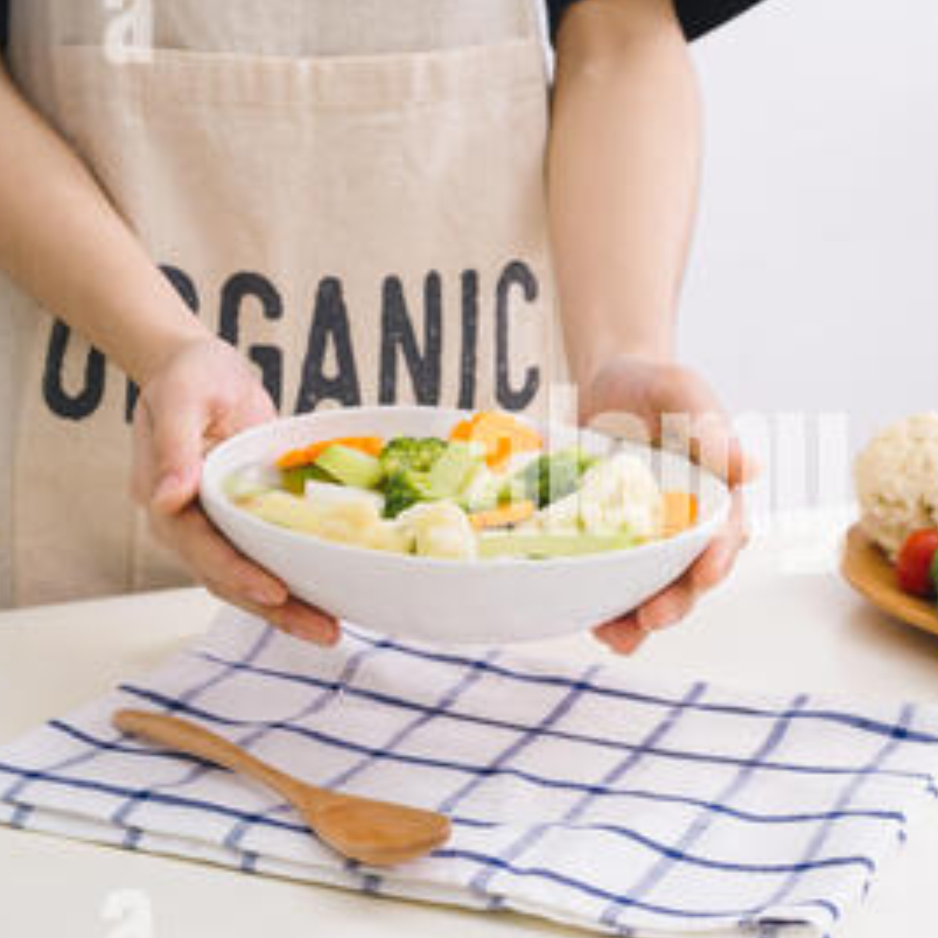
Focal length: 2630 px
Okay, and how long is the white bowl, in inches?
7.9 inches
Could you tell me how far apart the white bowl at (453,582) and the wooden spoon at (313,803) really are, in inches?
4.3 inches
